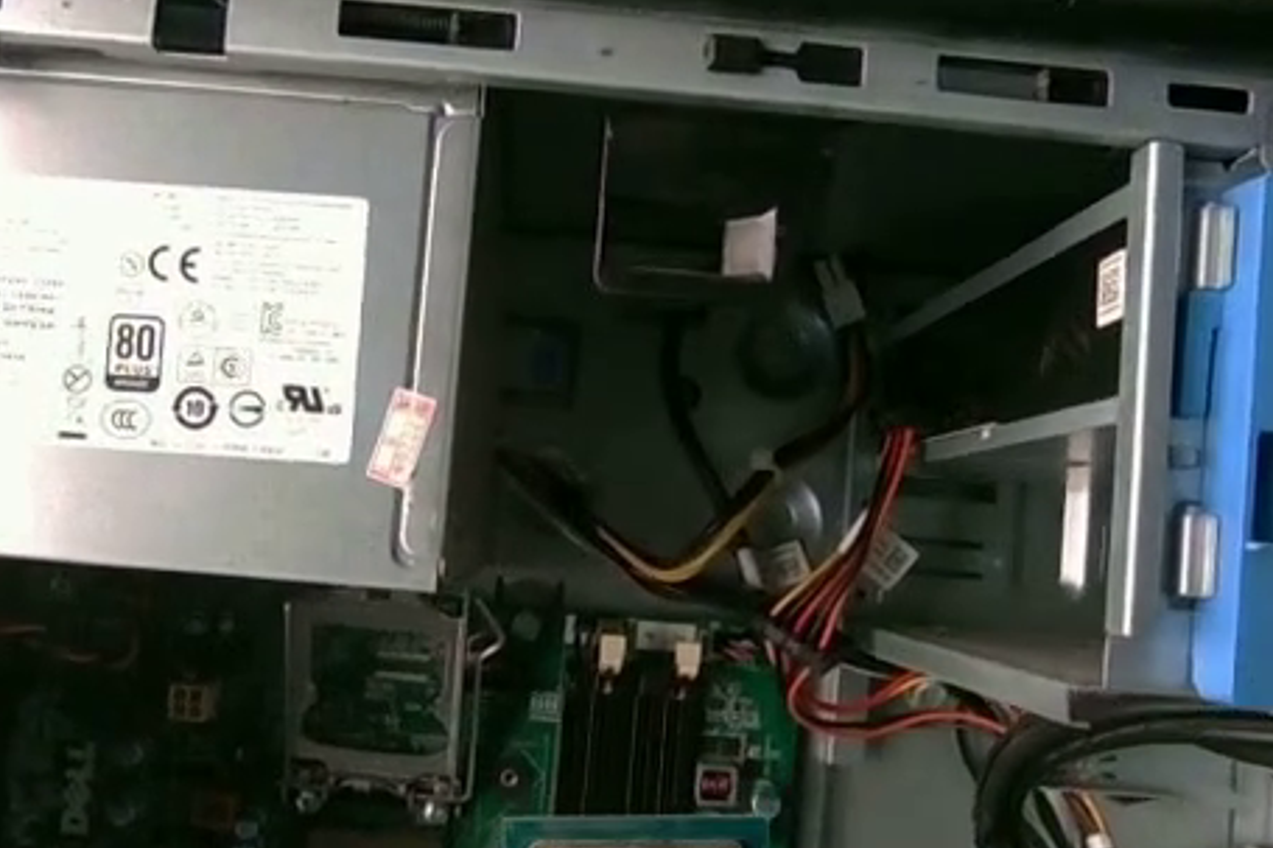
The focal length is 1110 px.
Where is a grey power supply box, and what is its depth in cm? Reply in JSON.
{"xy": [88, 314], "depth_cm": 17.4}
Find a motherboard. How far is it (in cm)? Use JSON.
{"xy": [236, 796], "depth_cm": 30.7}
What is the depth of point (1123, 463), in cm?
17.3
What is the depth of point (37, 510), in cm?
17.3
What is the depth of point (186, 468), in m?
0.174
